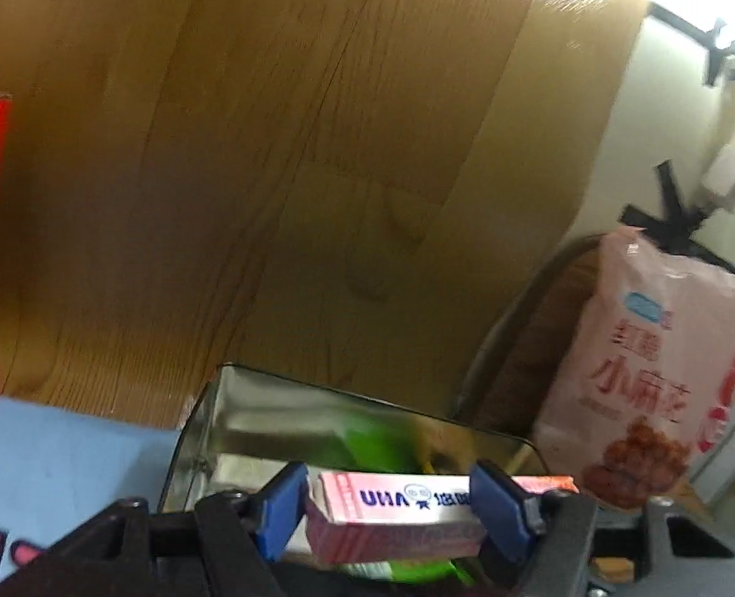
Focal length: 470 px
[request] Am I right that the surface at 714,262 is closer to the camera than the surface at 490,212, or not?
(A) Yes
(B) No
[reply] (B) No
[request] If you stretched a string from the surface at 714,262 straight to the surface at 156,295, how long would it be?
(A) 306 mm
(B) 476 mm
[reply] (B) 476 mm
[request] How far away does the surface at 156,295 sit from the point where this was shot?
(A) 279 mm
(B) 143 mm
[reply] (A) 279 mm
[request] how much further back is the surface at 667,447 compared to the surface at 257,410
(A) 10 mm
(B) 31 mm
(C) 55 mm
(D) 18 mm
[reply] (C) 55 mm
[request] Is the surface at 653,204 nearer the camera than the surface at 328,507, or is it the reverse?
(A) the surface at 328,507
(B) the surface at 653,204
[reply] (A) the surface at 328,507
[request] How much distance lies between the surface at 490,212 and the surface at 257,410, point to point?
(A) 50 mm
(B) 97 mm
(C) 186 mm
(D) 26 mm
[reply] (C) 186 mm
[request] Roughly how far is the surface at 328,507 from the surface at 667,447 in the actual scene?
(A) 322 mm
(B) 162 mm
(C) 82 mm
(D) 638 mm
[reply] (A) 322 mm
